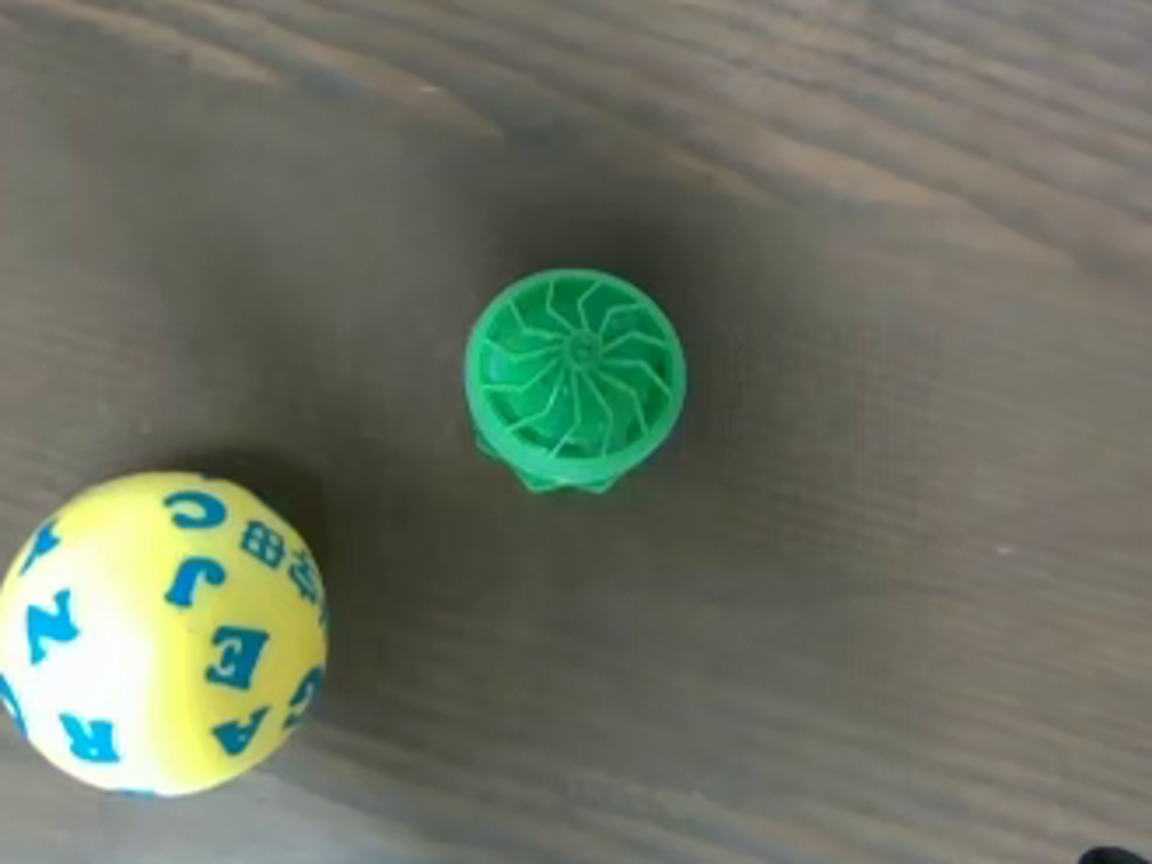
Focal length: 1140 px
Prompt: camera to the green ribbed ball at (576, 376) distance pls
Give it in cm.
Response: 26.1 centimetres

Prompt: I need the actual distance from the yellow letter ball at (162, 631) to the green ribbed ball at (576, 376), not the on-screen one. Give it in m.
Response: 0.109 metres

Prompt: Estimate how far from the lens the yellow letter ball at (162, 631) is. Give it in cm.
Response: 20.5 centimetres

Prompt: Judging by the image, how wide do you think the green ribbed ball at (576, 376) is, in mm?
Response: 51 millimetres

